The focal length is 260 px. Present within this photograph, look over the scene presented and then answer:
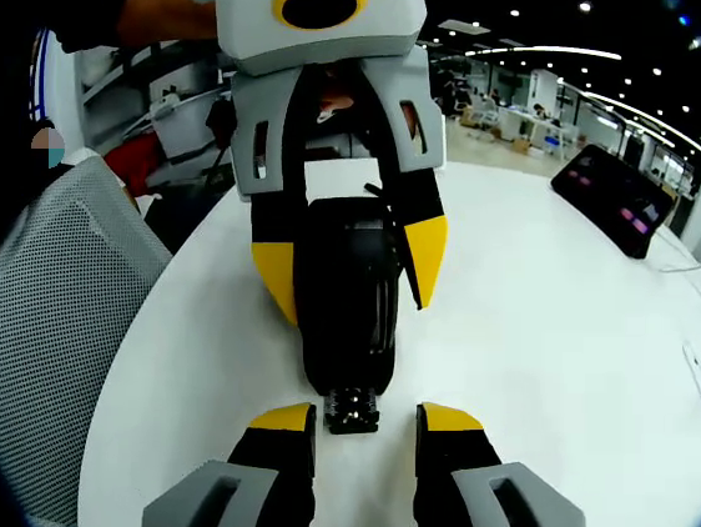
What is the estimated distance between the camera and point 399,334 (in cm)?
16.2

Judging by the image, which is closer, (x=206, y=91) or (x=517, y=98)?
(x=206, y=91)

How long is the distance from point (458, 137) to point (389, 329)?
12.618 feet

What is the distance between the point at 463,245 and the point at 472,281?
0.05m

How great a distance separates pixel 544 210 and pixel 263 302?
0.37 m

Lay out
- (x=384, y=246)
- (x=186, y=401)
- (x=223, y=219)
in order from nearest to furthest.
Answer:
(x=384, y=246), (x=186, y=401), (x=223, y=219)

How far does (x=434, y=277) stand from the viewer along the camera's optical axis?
126 mm

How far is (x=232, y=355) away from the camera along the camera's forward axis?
0.15 metres

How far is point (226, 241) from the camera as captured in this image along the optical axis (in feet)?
0.84

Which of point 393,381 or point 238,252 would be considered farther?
point 238,252

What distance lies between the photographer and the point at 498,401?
0.12 meters

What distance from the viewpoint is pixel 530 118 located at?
9.558 ft

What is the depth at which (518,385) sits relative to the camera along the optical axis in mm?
124

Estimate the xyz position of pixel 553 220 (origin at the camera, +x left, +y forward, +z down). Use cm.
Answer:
(-26.8, 27.3, -6.1)

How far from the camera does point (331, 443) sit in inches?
4.36

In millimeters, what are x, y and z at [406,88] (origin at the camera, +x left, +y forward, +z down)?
(-23, 97, -78)

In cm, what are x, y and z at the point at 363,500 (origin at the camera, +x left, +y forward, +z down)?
(-0.4, 8.7, 11.0)

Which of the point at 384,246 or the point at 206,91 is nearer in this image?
the point at 384,246

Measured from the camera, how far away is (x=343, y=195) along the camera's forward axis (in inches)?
13.49

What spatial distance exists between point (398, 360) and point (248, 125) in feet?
0.50

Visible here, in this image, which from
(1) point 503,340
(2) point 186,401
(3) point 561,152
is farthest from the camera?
(3) point 561,152

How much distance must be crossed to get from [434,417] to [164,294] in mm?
237

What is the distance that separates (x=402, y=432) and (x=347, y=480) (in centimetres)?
3.8
